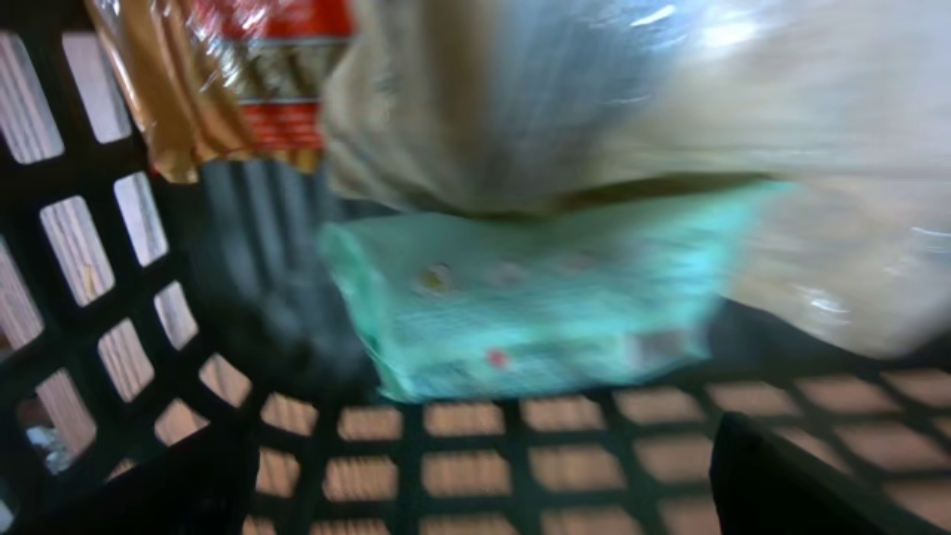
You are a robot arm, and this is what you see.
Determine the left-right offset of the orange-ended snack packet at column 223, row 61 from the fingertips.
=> Left by 6.7 cm.
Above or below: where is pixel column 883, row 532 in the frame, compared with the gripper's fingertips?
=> Below.
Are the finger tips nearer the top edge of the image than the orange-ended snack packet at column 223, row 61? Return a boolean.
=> False.
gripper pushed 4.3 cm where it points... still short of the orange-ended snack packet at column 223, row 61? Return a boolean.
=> True
